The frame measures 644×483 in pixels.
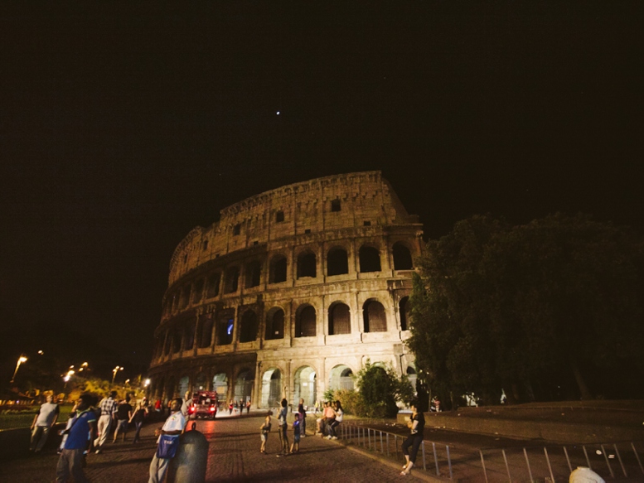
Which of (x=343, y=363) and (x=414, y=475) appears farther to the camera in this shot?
(x=343, y=363)

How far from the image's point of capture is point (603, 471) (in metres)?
6.14

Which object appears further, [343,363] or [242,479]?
[343,363]

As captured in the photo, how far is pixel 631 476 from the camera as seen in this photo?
5.79 metres

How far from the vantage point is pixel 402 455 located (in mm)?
7812

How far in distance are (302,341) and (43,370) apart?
36.5m

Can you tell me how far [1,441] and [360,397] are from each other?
14.9 m

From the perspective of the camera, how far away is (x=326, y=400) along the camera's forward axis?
21.4m

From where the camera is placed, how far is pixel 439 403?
20.4 m

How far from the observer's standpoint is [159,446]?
4.43 metres

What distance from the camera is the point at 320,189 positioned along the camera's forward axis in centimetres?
3074

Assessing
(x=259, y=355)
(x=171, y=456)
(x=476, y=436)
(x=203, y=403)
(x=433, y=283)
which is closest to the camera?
(x=171, y=456)

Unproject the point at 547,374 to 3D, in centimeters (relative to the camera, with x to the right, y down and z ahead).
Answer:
(979, 577, 1437)

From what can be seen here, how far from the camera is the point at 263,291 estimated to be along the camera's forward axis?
92.1 ft

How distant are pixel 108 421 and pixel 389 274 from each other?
1982 cm

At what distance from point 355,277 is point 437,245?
32.0 feet

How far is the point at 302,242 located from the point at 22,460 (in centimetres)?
2200

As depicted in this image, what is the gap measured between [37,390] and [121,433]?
1445 inches

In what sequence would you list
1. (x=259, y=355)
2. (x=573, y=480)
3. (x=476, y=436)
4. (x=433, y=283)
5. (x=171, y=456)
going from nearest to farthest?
(x=573, y=480)
(x=171, y=456)
(x=476, y=436)
(x=433, y=283)
(x=259, y=355)

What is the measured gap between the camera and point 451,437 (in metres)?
10.9

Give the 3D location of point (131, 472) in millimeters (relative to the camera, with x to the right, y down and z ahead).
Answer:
(-3943, 4790, 6948)

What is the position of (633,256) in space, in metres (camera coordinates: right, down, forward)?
(11.59, 0.57, 12.27)
